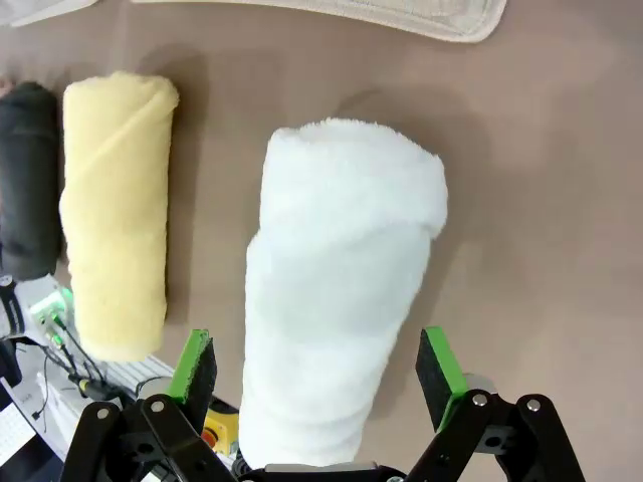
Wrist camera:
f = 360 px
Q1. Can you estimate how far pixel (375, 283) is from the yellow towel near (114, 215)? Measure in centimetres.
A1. 16.7 centimetres

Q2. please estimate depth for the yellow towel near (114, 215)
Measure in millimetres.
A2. 201 millimetres

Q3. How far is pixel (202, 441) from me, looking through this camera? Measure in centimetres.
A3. 8.0 centimetres

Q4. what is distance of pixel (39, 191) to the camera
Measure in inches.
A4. 11.1 inches

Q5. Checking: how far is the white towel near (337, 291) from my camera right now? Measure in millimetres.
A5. 134 millimetres

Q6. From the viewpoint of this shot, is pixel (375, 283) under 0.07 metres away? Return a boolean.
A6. false

